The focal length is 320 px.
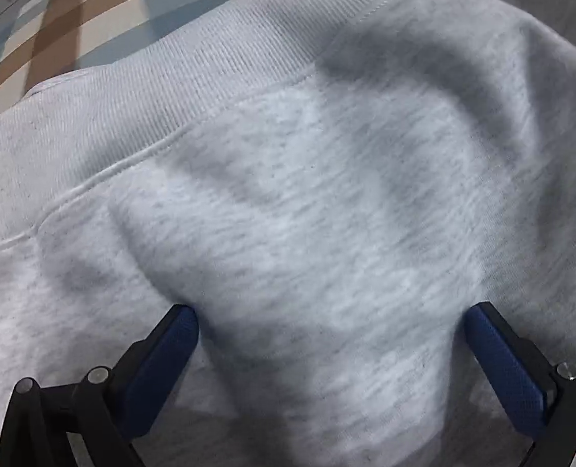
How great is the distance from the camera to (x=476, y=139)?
0.109 meters

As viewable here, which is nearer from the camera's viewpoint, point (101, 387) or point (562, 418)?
point (562, 418)

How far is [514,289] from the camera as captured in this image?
4.22 inches

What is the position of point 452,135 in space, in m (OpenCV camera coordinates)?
(0.065, -0.039, 0.110)

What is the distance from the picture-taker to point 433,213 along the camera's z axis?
110mm

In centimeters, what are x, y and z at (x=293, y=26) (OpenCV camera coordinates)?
(0.0, -9.6, 12.5)

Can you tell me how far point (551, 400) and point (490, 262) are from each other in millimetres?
71

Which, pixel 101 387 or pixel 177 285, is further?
pixel 177 285

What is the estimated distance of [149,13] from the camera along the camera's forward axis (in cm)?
18.3

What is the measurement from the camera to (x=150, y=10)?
0.602 feet

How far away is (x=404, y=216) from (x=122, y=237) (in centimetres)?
11.3

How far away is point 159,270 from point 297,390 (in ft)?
0.221

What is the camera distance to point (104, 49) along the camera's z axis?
17.3 cm

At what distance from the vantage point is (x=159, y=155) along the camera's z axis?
0.394 feet

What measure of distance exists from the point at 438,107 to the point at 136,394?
147 millimetres

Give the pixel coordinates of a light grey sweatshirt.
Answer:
(331, 176)

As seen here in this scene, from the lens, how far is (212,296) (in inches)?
4.31

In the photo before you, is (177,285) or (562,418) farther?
(177,285)
